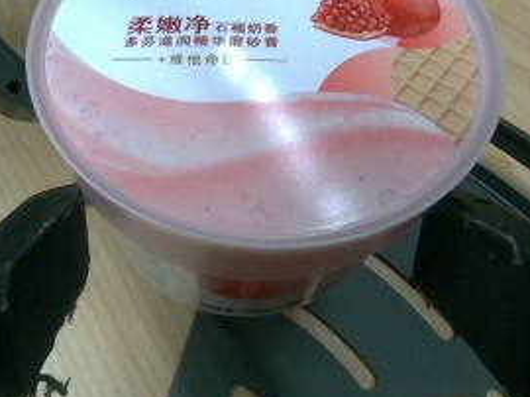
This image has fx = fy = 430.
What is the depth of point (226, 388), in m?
0.16
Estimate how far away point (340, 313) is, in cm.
17.8
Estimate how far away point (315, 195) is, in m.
0.06
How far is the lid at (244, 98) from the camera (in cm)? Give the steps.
True size: about 7.8 cm
Edges: (34, 98), (499, 98)
Size in the image = 499 - 34 = 465 px
Depth = focal length * true size / size in the image = 430 * 7.8 / 465 = 7.2 cm
